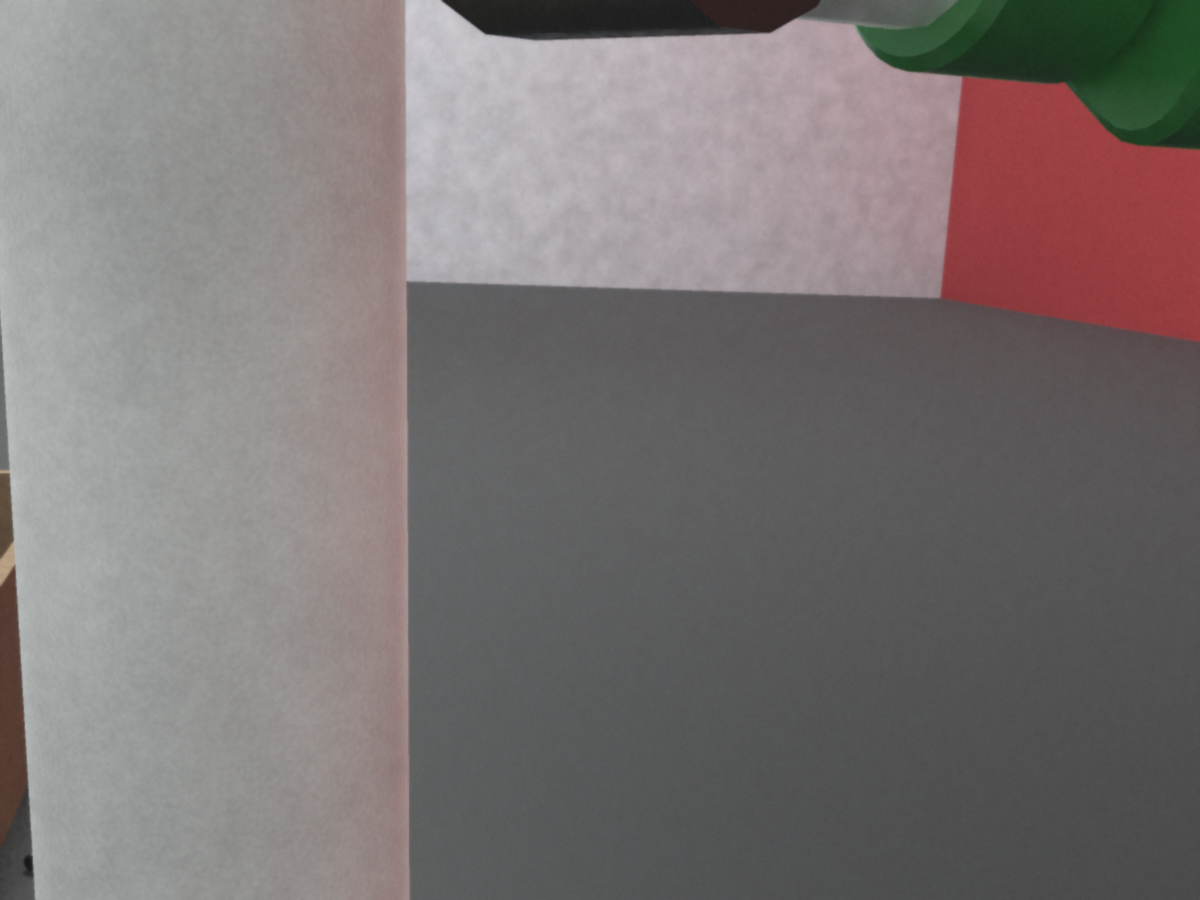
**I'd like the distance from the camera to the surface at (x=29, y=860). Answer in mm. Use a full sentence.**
The distance between the camera and the surface at (x=29, y=860) comes out to 673mm.

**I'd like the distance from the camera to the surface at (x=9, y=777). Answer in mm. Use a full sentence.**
The distance between the camera and the surface at (x=9, y=777) comes out to 713mm.

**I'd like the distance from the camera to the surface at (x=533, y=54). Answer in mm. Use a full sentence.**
The distance between the camera and the surface at (x=533, y=54) comes out to 4140mm.

